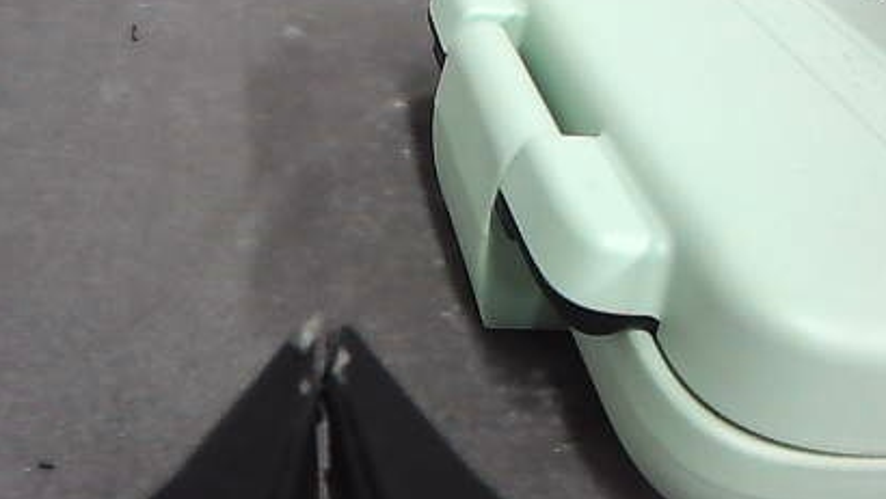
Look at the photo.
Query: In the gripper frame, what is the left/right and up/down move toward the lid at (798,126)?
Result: right: 5.0 inches / down: 0.8 inches
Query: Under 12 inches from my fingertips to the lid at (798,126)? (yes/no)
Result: yes
